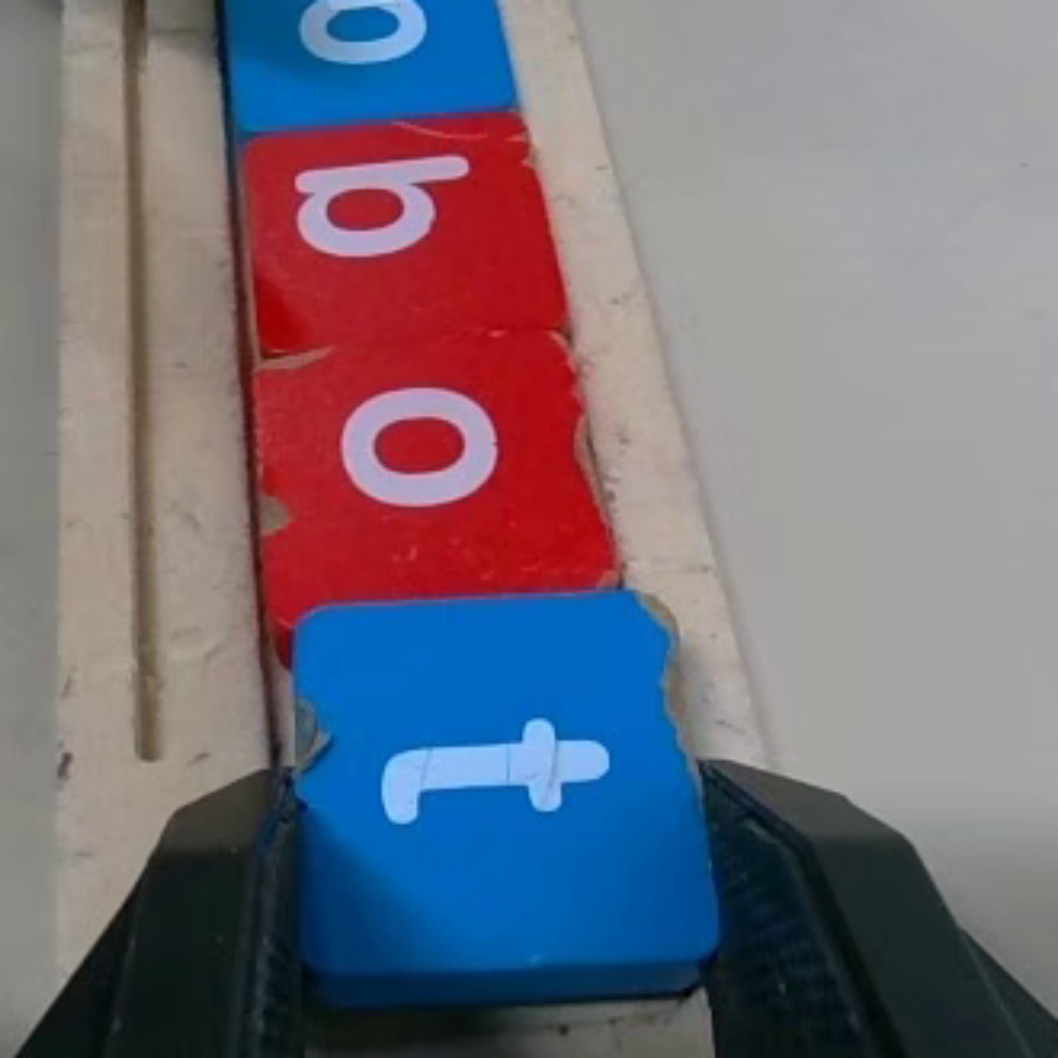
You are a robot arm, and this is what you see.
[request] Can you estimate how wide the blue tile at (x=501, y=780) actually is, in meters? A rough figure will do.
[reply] Roughly 0.03 meters
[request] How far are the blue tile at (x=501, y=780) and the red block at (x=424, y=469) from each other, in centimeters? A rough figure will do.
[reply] Roughly 3 centimeters
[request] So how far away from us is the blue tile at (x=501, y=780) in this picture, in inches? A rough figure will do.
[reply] Roughly 4 inches
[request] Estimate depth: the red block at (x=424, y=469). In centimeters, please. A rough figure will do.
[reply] Roughly 11 centimeters
